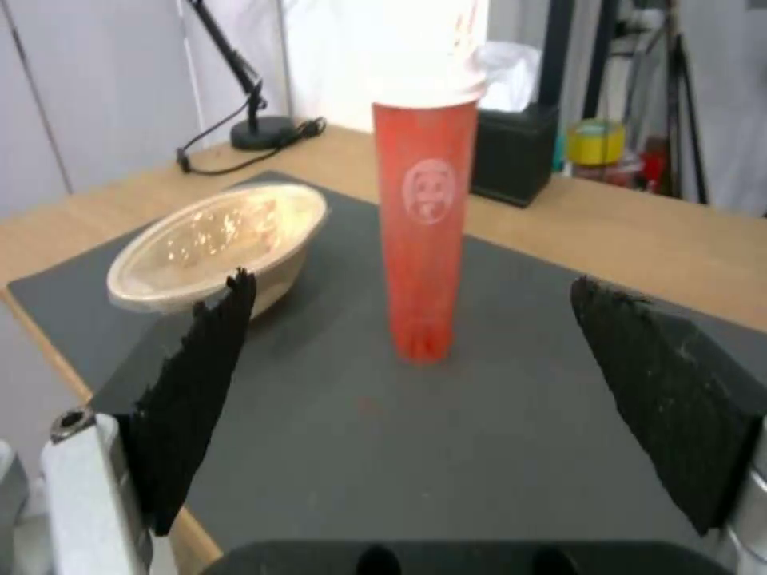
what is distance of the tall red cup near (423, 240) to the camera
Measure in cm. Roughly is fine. 29 centimetres
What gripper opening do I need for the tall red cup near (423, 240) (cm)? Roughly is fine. 6 centimetres
